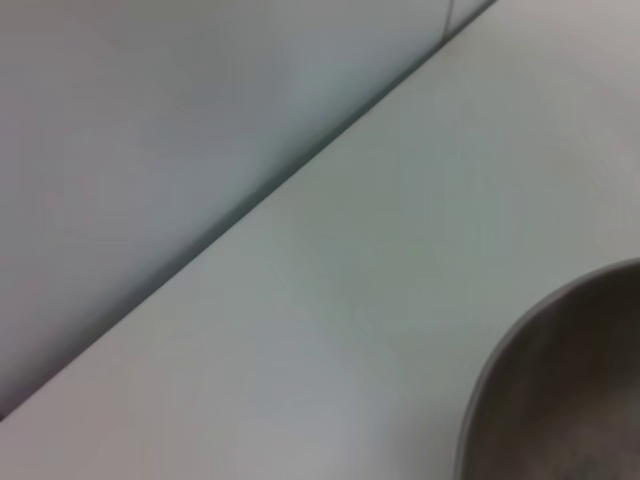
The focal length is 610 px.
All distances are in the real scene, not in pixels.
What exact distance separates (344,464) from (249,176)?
17.8 cm

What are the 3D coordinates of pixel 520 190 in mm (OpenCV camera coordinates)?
(128, -32, 380)

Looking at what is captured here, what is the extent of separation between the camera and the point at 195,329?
0.33 metres

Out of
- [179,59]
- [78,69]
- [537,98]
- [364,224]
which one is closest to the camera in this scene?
[78,69]

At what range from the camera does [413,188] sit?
0.38 meters

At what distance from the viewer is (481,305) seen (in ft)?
1.10

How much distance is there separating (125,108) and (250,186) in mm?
127

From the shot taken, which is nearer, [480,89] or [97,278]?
[97,278]

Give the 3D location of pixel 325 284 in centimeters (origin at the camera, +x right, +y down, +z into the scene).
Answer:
(0.7, 2.4, 34.6)

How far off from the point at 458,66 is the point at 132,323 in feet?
0.95

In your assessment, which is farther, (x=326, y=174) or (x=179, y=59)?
(x=326, y=174)

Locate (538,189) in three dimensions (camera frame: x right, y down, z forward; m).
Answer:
(0.139, -0.033, 0.380)

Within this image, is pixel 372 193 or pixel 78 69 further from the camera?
pixel 372 193

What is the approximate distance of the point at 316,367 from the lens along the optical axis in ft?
1.04

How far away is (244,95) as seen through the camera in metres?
0.32

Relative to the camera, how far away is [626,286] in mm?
247

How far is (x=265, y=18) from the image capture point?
30.0 centimetres

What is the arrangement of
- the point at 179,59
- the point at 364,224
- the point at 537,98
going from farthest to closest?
the point at 537,98, the point at 364,224, the point at 179,59

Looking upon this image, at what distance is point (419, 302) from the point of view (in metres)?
0.34

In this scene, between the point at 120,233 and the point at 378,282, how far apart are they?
0.467 feet

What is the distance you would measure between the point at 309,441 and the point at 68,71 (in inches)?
7.70

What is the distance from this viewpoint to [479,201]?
0.38m

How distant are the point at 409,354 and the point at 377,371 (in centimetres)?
2.0
